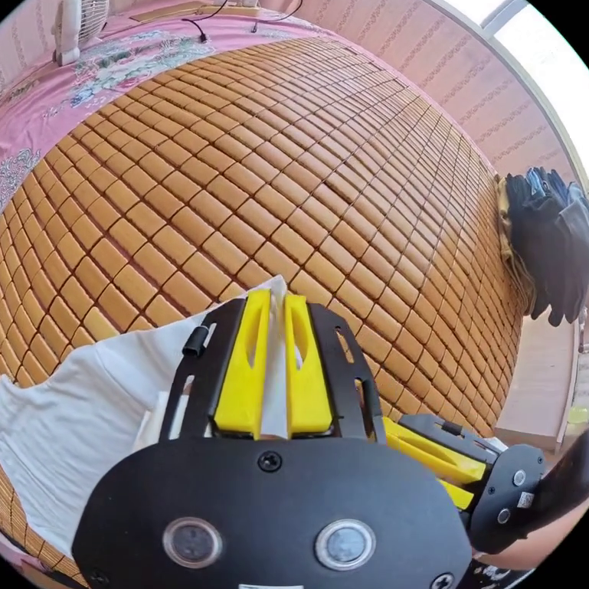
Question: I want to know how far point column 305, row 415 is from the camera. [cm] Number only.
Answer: 6.3

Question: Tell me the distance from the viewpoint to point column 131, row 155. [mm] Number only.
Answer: 152

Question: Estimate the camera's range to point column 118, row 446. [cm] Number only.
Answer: 10.7

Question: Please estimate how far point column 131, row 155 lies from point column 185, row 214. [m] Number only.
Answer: 0.106

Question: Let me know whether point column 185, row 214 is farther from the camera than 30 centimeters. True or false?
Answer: false

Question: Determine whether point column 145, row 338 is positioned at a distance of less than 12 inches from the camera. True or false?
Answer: true

